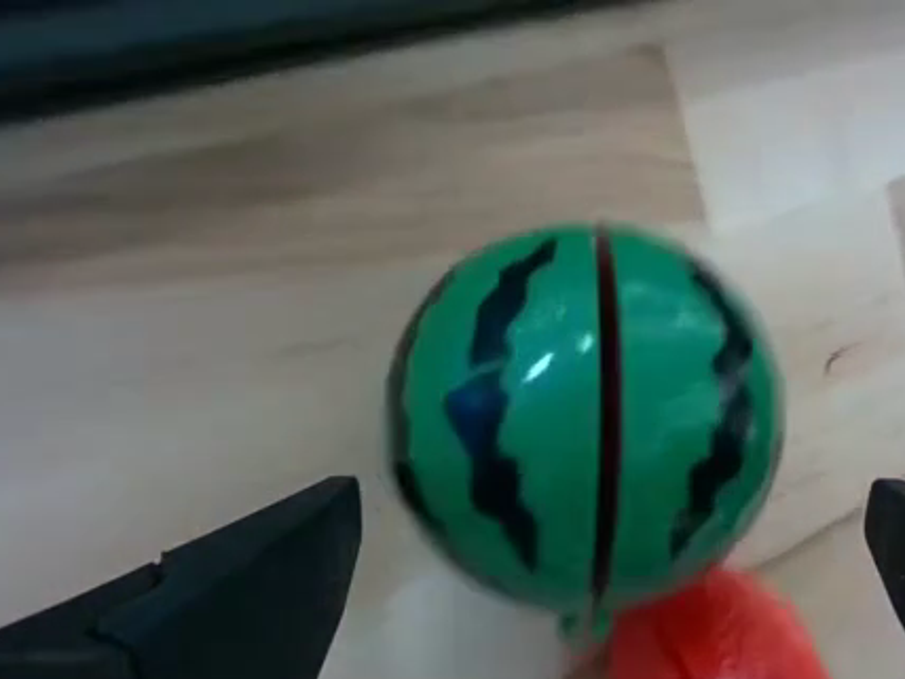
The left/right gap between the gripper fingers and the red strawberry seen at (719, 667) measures 2 cm to the right.
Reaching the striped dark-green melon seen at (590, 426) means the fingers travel 1 cm to the left, 2 cm up and 2 cm back.
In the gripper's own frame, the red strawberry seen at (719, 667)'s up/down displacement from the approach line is 3 cm down.
